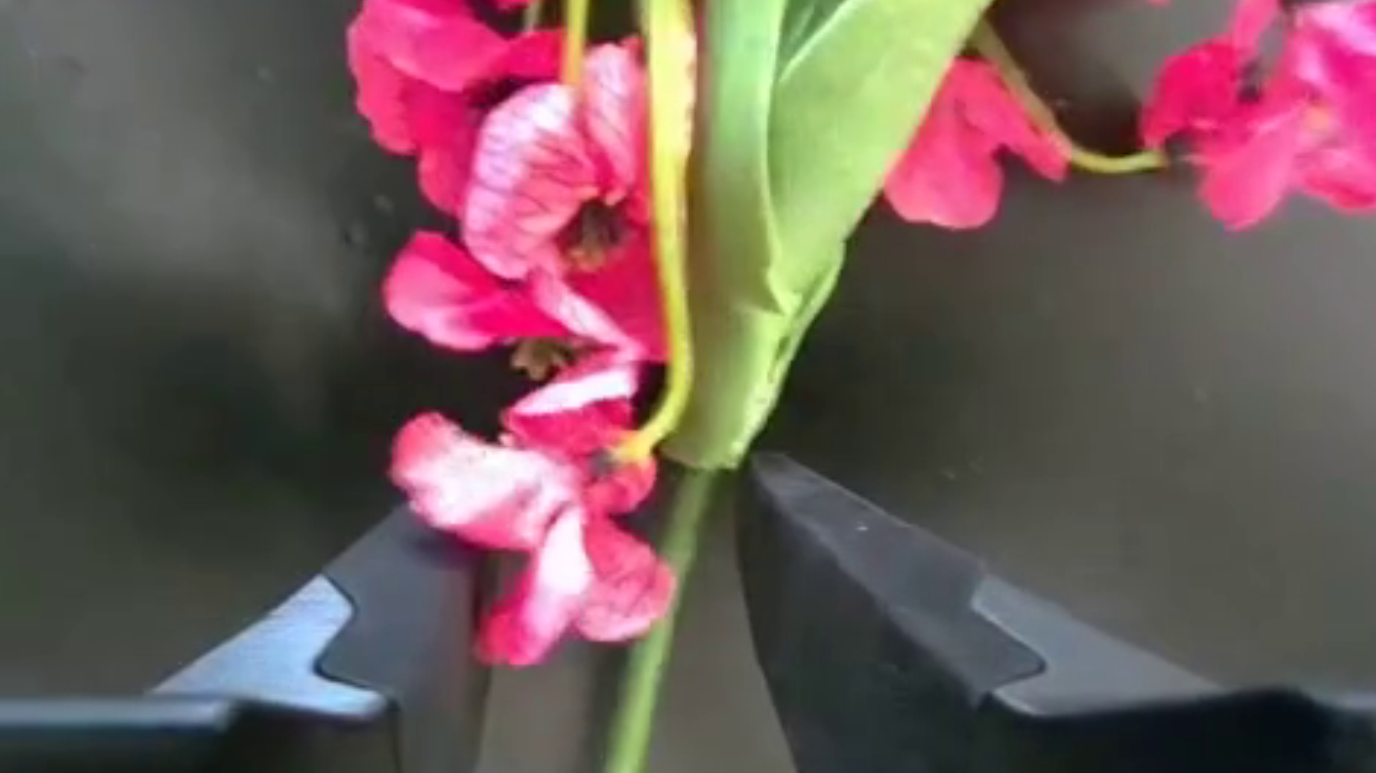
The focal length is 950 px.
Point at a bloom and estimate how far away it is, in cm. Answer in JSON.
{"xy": [944, 185], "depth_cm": 11.3}
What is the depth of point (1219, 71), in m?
0.109
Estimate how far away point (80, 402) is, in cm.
12.8
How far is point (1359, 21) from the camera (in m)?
0.097
